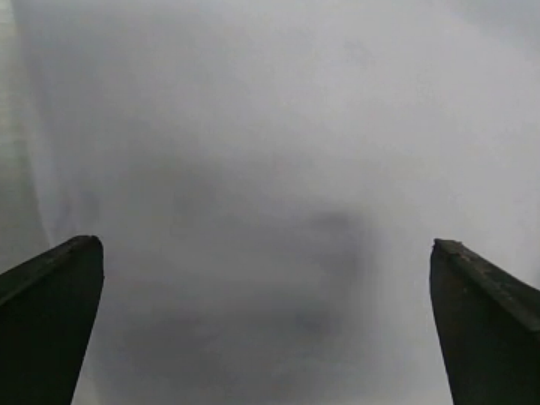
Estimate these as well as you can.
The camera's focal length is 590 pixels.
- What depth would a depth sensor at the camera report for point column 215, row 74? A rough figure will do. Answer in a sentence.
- Seen from the camera, point column 215, row 74 lies at a depth of 19 cm.
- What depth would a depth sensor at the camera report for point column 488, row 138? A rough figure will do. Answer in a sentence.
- Seen from the camera, point column 488, row 138 lies at a depth of 23 cm.
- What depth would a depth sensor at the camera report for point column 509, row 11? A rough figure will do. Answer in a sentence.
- Seen from the camera, point column 509, row 11 lies at a depth of 21 cm.
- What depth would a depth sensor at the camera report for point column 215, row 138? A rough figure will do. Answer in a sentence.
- Seen from the camera, point column 215, row 138 lies at a depth of 19 cm.
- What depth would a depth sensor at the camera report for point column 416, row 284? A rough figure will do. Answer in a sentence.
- Seen from the camera, point column 416, row 284 lies at a depth of 24 cm.
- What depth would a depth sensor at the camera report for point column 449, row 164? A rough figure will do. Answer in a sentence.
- Seen from the camera, point column 449, row 164 lies at a depth of 22 cm.
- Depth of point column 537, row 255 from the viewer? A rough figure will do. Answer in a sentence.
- Relative to the camera, point column 537, row 255 sits at a depth of 25 cm.
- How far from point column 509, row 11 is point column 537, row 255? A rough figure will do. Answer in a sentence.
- The real-world distance between point column 537, row 255 and point column 509, row 11 is approximately 11 cm.
